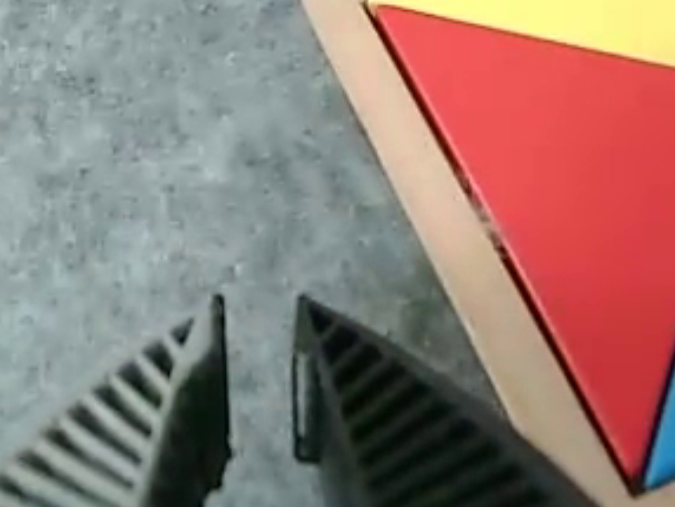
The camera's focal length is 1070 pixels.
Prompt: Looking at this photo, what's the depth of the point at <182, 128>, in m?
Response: 0.201m.

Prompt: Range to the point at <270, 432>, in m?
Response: 0.172m.

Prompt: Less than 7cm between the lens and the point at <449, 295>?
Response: No.

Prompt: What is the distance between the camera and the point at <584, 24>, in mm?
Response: 179mm.

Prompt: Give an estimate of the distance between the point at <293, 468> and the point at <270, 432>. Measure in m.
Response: 0.007m.

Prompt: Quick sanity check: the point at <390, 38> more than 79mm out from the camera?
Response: Yes.

